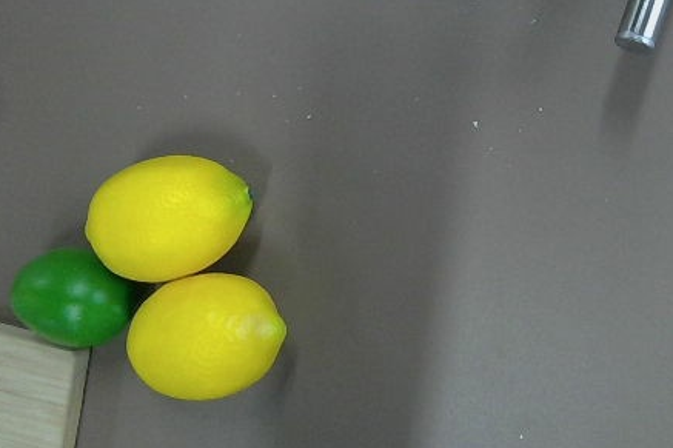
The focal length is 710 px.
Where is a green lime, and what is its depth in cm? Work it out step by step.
Location: (68, 296)
Edges: (27, 265), (117, 332)
Apparent size = sqrt((117 - 27)^2 + (332 - 265)^2) = 112 px
Actual size ≈ 6.2 cm
Distance = focal length * actual size / apparent size = 710 * 6.2 / 112 = 39.3 cm
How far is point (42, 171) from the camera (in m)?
0.440
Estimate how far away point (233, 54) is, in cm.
42.3
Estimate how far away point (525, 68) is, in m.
0.399
